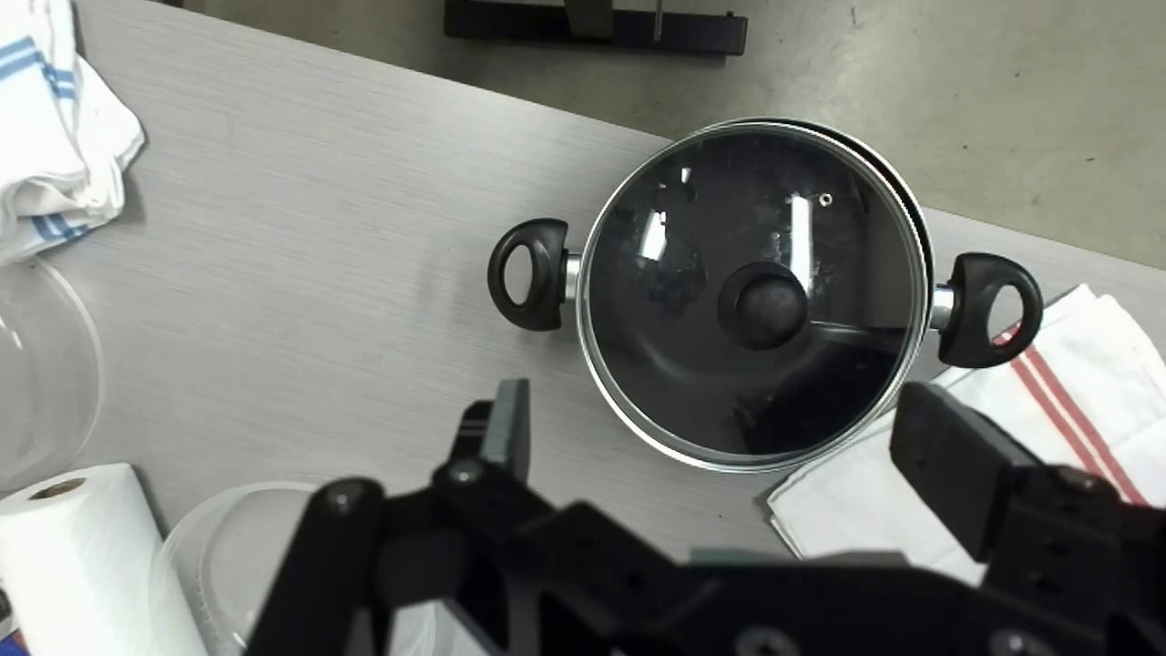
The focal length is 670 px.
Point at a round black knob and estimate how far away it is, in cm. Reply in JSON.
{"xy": [762, 306], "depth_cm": 42.3}
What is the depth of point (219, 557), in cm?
64.9
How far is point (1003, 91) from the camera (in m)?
1.410
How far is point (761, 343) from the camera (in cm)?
43.2
